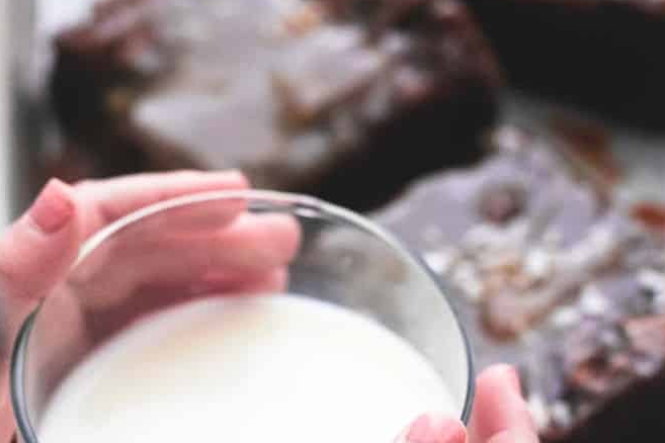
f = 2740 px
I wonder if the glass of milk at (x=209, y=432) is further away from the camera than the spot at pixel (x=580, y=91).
No.

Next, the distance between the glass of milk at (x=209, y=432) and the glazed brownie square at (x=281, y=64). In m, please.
0.133 meters

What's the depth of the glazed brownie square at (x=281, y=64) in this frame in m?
Close to 0.593 meters.

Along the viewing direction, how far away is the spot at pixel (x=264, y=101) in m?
0.588 meters, roughly.

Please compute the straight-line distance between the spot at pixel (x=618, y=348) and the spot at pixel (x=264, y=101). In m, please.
roughly 0.096 meters

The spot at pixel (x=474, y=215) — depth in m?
Estimated at 0.569 meters.

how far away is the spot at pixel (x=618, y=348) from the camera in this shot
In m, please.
0.553 meters, roughly.

